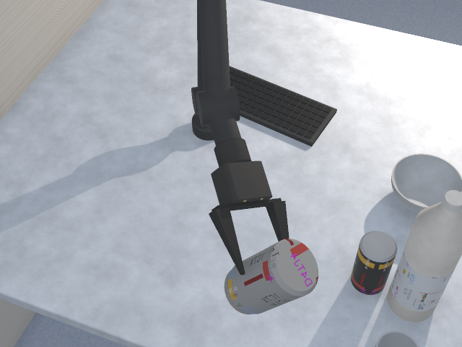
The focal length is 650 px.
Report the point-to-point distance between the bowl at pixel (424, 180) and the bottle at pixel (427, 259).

~0.39 m

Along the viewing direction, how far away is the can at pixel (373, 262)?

~1.13 m

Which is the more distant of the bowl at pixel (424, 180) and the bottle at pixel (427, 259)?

the bowl

